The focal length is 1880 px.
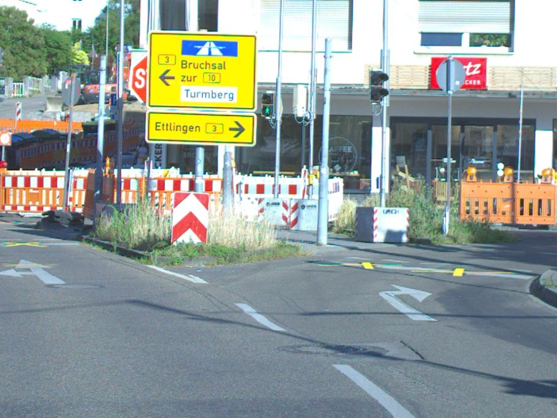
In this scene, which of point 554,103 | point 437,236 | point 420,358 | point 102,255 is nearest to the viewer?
point 420,358

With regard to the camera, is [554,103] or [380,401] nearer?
[380,401]

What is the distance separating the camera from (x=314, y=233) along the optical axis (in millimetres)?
35454

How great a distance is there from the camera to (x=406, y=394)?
487 inches

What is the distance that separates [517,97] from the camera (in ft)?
155

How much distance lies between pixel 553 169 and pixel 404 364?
34.8m

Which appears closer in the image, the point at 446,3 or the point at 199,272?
the point at 199,272

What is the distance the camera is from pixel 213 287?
21.6m

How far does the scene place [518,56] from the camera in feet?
159

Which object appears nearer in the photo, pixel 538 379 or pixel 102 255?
pixel 538 379

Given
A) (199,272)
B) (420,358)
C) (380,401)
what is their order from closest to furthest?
1. (380,401)
2. (420,358)
3. (199,272)

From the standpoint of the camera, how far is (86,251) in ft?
96.2

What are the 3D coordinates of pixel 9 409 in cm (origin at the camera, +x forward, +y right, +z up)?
(1120, -160, -119)

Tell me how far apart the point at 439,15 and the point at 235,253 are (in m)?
23.6

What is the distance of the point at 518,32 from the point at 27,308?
103 feet

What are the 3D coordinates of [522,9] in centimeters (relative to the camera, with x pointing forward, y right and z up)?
(4860, 632, 513)

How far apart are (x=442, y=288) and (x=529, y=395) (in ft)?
33.1

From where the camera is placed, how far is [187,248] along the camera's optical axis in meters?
26.5

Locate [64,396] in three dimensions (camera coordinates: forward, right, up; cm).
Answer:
(1188, -135, -118)

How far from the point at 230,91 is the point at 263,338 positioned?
44.2 ft

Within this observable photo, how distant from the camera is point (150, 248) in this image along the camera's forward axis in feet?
88.7

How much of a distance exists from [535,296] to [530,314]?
7.30 feet

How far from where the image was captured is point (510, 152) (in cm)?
4860
